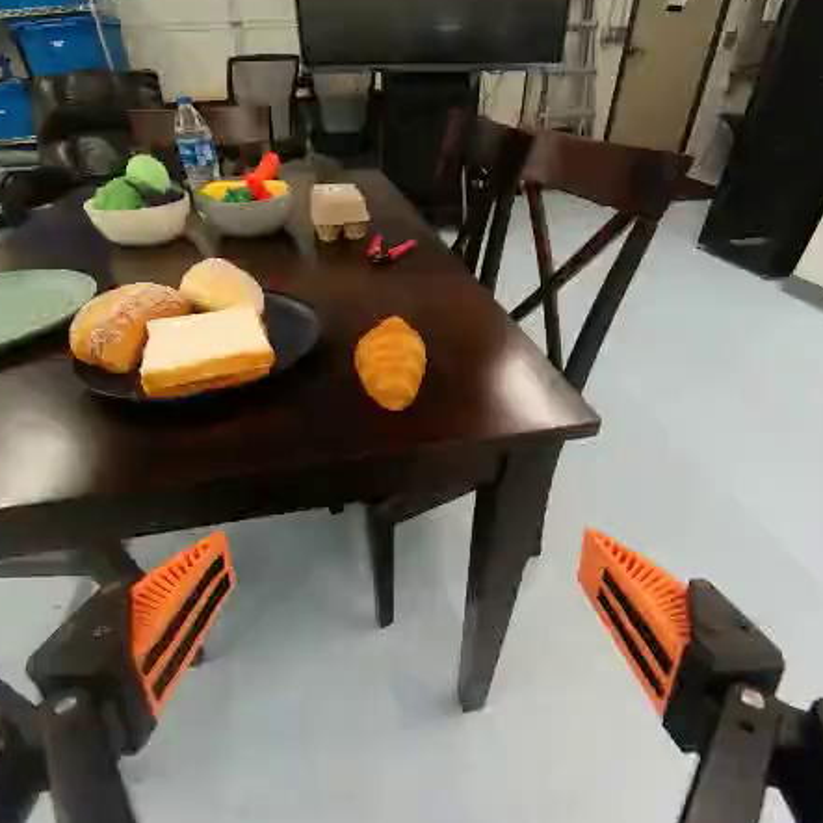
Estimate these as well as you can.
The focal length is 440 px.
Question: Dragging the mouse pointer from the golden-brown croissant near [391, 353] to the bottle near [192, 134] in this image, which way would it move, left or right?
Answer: left

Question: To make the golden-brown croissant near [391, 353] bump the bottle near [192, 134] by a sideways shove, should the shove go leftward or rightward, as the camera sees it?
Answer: leftward

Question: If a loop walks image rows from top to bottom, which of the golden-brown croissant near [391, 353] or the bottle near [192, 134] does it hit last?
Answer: the golden-brown croissant

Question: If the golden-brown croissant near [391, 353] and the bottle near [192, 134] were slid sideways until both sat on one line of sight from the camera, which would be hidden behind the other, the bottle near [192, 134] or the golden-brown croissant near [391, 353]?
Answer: the bottle

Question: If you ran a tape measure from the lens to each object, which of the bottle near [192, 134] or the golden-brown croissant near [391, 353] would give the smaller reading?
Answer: the golden-brown croissant

